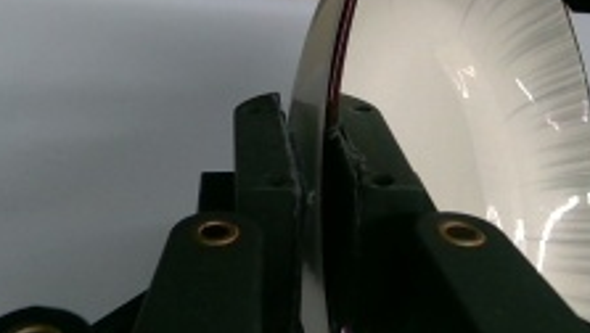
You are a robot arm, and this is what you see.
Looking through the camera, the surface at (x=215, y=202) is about 3 inches away.
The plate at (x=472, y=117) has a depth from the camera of 8 inches.
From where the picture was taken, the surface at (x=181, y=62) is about 9 inches away.
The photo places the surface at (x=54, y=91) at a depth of 8 inches.
